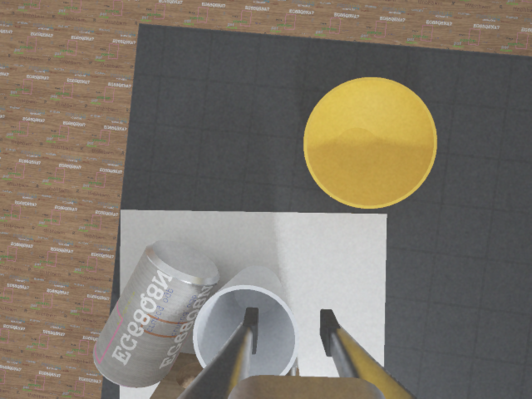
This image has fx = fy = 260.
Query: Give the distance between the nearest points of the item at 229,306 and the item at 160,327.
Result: 0.8 cm
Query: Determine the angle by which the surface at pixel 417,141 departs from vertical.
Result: 35 deg
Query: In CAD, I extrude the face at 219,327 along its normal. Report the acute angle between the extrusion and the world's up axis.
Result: 83 deg
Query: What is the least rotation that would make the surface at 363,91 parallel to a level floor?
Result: 60 deg
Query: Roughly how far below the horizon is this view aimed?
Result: 87 deg
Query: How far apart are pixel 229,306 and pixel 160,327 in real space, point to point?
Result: 6.6 cm
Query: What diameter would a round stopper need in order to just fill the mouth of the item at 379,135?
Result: 11.3 cm
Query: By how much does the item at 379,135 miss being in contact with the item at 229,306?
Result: 9.1 cm
